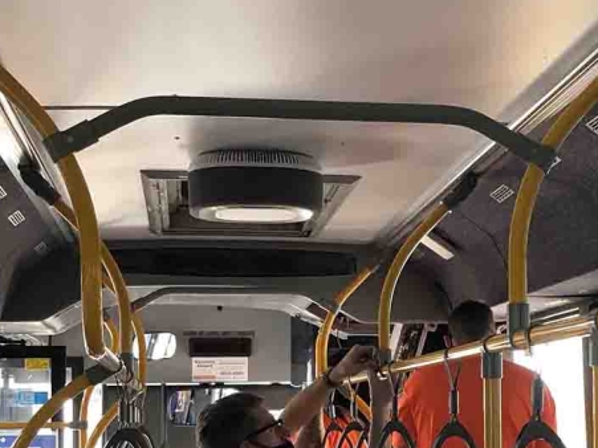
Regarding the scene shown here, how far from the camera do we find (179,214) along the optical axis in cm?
711

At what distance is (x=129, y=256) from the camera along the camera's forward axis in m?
7.94

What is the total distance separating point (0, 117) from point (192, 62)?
0.73 meters

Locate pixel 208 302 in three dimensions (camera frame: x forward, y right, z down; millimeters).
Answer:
(9182, -552, 487)

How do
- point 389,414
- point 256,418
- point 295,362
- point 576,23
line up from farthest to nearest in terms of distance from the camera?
point 295,362
point 389,414
point 256,418
point 576,23

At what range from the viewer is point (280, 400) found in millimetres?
9603

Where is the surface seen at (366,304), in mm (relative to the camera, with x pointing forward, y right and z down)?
(8222, 382, 451)

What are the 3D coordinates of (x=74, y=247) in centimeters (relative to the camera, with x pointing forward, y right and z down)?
(766, -114, 11)

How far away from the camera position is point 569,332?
3.09 metres

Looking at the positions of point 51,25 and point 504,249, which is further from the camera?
point 504,249

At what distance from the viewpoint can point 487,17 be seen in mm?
3417

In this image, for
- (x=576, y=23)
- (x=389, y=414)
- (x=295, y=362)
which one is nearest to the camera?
(x=576, y=23)

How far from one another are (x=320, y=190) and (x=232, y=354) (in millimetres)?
4195

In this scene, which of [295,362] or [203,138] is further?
[295,362]

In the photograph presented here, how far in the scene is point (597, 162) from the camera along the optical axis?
4408 millimetres

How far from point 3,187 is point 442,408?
1.92m

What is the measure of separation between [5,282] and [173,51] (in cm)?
384

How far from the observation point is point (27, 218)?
6566mm

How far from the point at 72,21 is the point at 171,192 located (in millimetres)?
2901

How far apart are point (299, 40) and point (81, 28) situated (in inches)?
21.2

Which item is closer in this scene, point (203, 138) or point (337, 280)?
point (203, 138)

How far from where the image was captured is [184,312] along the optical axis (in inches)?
374

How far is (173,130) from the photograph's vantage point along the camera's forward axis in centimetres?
501
